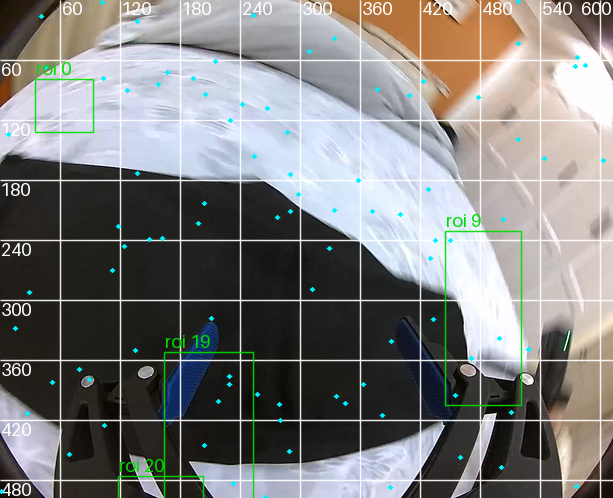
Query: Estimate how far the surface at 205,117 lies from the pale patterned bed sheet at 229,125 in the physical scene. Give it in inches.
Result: 1.5
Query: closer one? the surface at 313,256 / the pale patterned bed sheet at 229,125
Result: surface at 313,256
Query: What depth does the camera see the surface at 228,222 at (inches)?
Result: 7.3
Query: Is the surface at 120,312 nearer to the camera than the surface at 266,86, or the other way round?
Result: surface at 120,312
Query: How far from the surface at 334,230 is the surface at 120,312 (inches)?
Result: 8.7
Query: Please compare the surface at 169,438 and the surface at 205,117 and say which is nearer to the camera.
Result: surface at 169,438
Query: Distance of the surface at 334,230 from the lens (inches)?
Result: 10.3
